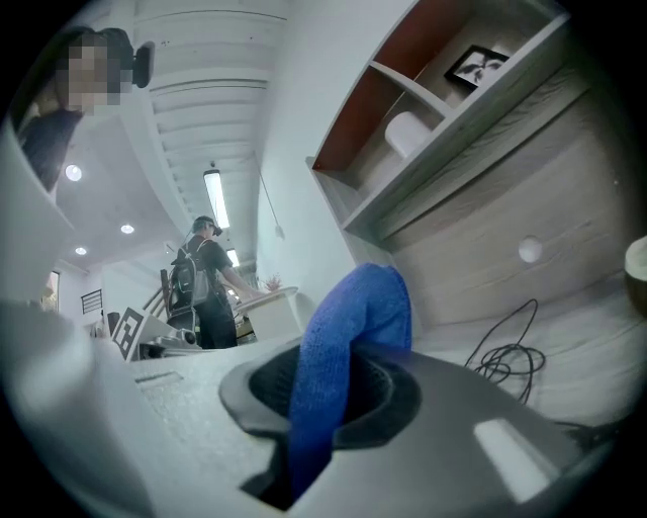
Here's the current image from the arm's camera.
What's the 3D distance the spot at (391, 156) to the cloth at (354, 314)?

16.7 in.

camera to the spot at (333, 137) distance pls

13.0 in.

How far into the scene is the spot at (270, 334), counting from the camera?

34.1 in.

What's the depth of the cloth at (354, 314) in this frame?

3.2 in.

